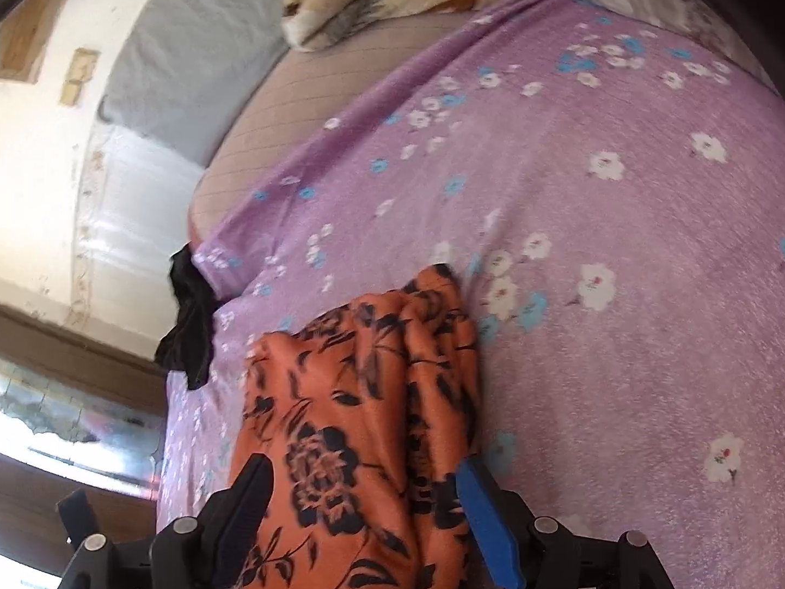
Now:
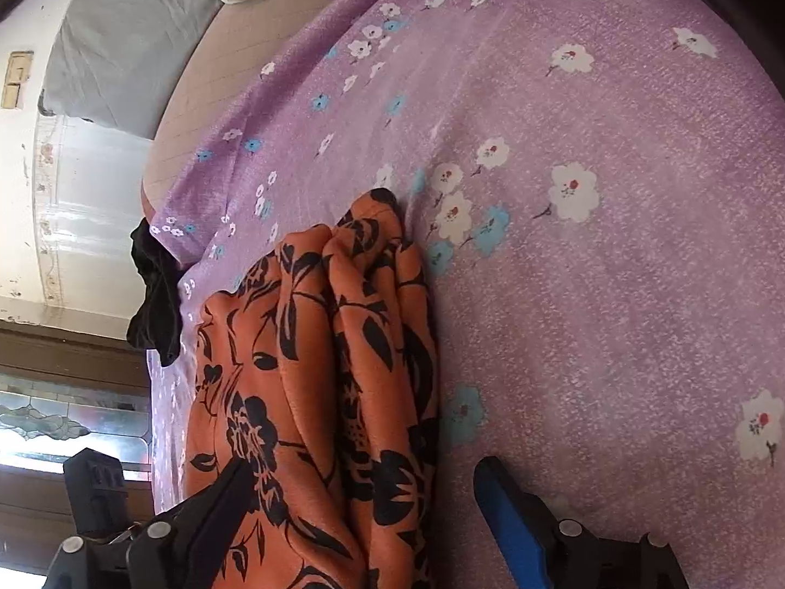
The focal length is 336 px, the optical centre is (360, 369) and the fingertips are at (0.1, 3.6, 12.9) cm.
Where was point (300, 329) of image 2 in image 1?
[385, 376]
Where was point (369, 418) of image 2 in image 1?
[436, 449]
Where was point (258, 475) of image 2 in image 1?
[319, 494]
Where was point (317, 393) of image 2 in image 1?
[395, 428]
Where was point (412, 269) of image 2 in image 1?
[468, 337]
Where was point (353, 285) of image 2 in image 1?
[428, 346]
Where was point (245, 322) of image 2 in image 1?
[321, 363]
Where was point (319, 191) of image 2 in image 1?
[377, 252]
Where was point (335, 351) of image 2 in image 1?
[407, 396]
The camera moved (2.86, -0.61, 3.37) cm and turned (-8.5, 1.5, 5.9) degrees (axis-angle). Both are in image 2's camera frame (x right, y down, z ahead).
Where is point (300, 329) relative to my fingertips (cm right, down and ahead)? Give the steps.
Match in image 1: (385, 376)
Lens distortion: small
With the camera's turn undone = (385, 376) rotated by (8.5, -1.5, -5.9) degrees = (374, 324)
Disparity in x = 374 - 300 = 74 px
Pixels from centre = 374 - 360 = 14 px
Depth = (focal length · move right - pixels from centre · move ahead) / disparity = (336 · 2.86 - 14 · 3.37) / 74 = (960.96 - 47.18) / 74 = 913.78 / 74 = 12.3 cm
Right of the camera = (x - centre x) · depth / focal length = (300 - 360) · 12.3 / 336 = -2.2 cm
Down from the camera = (y - centre y) · depth / focal length = (329 - 369) · 12.3 / 336 = -1.5 cm
From the fingertips = (right, down, depth) - fingertips = (-2.2, -1.5, 12.3) - (0.1, 3.6, 12.9) = (-2.3, -5.1, -0.6) cm
Between the fingers? no
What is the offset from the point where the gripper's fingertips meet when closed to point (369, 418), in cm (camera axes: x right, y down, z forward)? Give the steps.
Match in image 1: (436, 449)
Lens distortion: too large to triangulate
Depth by eye ≈ 11.0 cm
Right of the camera = (x - centre x) · depth / focal length = (369 - 360) · 11.0 / 336 = 0.3 cm
Down from the camera = (y - centre y) · depth / focal length = (418 - 369) · 11.0 / 336 = 1.6 cm
From the fingertips = (right, down, depth) - fingertips = (0.3, 1.6, 11.0) - (0.1, 3.6, 12.9) = (0.2, -2.0, -1.9) cm
Between the fingers? no
